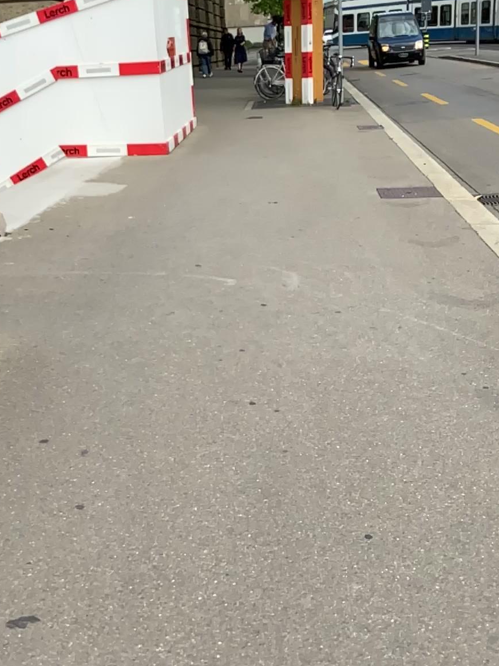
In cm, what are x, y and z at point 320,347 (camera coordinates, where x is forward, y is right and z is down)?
(414, 33, 7)

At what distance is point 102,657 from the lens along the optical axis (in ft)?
7.07

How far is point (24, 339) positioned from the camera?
172 inches

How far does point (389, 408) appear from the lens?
3503mm

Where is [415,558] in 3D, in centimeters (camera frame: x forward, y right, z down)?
(253, 46, 62)

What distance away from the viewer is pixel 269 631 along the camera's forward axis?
7.33 ft

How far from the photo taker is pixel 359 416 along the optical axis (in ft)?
11.3

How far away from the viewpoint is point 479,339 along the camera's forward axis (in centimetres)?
423

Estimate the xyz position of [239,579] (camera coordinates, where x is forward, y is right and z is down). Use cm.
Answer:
(245, -3, 66)

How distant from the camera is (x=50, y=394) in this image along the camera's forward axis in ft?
12.1

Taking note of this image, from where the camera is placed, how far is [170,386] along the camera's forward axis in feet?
12.3

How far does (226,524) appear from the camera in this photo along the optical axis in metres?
2.72
